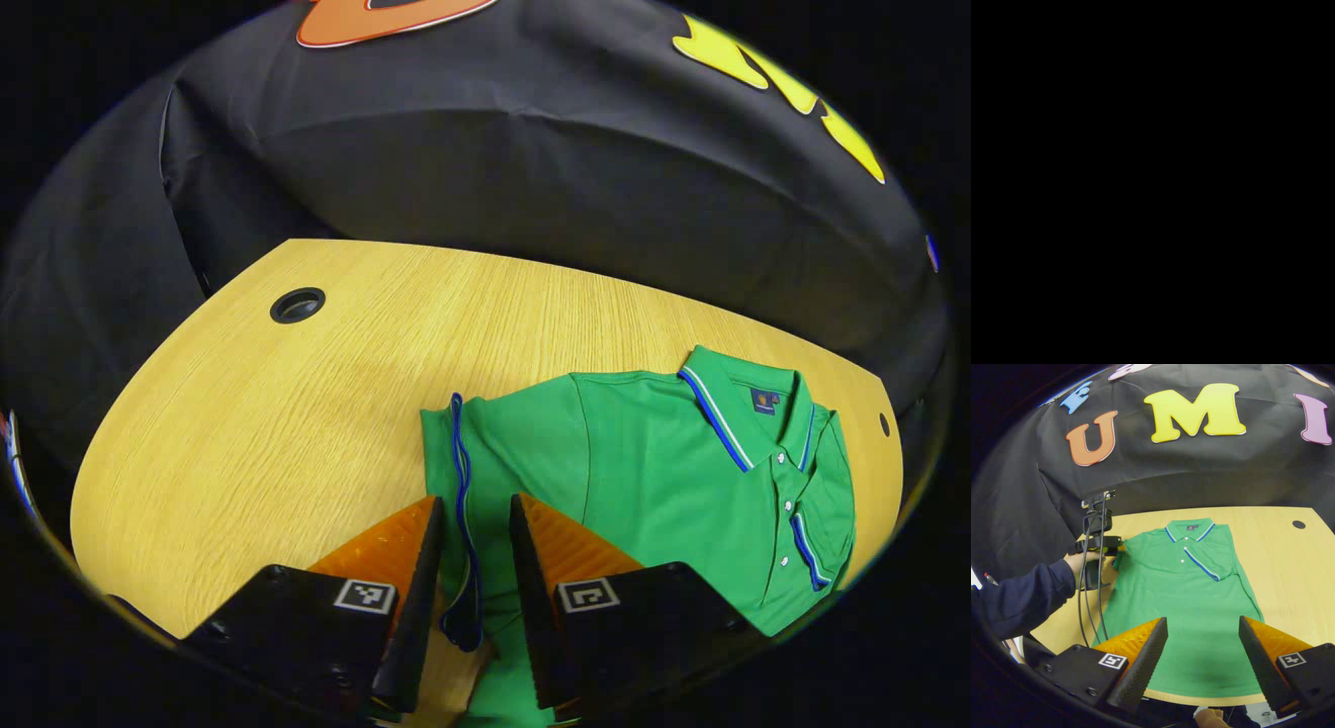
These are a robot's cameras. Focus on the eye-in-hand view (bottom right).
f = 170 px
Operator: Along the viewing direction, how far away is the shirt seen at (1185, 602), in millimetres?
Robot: About 351 mm
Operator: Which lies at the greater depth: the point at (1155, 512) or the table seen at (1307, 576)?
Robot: The point at (1155, 512)
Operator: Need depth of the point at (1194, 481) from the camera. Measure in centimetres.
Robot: About 59.0 cm
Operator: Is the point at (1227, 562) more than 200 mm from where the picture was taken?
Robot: Yep
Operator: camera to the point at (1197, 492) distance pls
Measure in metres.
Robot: About 0.624 m
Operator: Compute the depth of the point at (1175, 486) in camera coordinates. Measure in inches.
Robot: About 25.0 in
